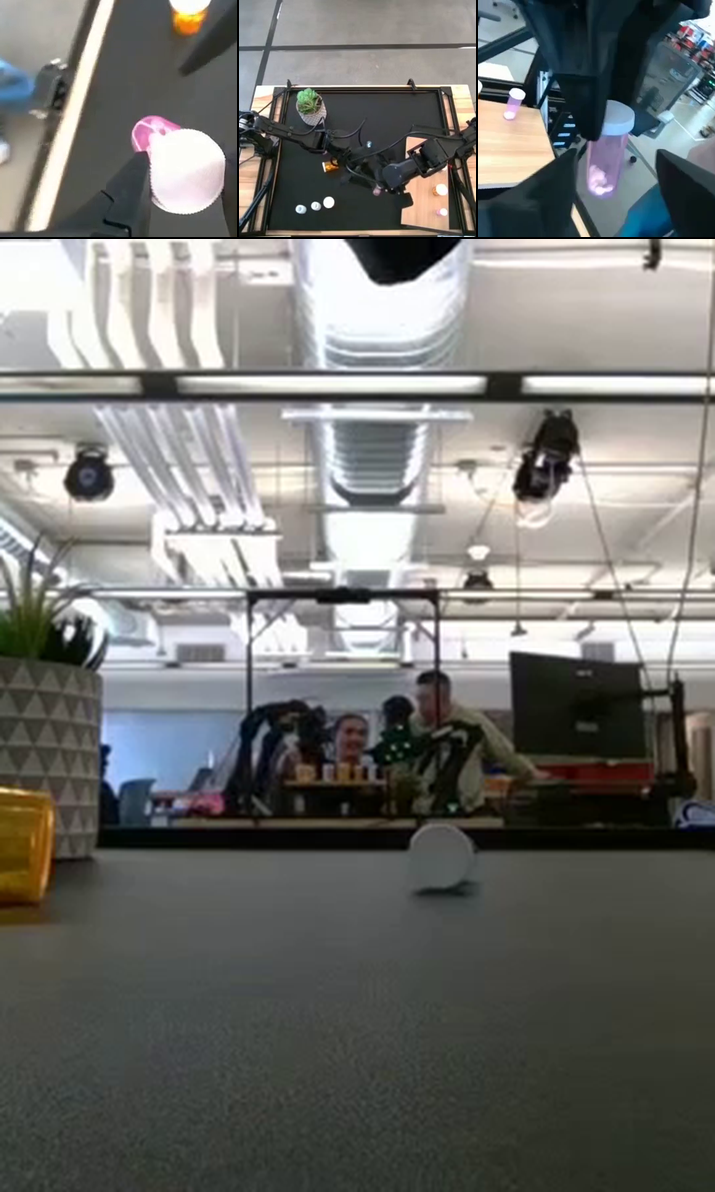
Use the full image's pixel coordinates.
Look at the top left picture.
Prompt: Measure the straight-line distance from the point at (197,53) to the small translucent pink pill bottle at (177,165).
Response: 3.6 centimetres

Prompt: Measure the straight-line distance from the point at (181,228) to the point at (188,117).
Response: 13.5 centimetres

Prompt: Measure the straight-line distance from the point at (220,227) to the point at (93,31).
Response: 30.6 centimetres

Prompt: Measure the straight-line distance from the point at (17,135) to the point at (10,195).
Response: 24.9 centimetres

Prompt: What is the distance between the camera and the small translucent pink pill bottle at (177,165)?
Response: 9.2 centimetres

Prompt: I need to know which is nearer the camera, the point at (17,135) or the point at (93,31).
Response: The point at (93,31)

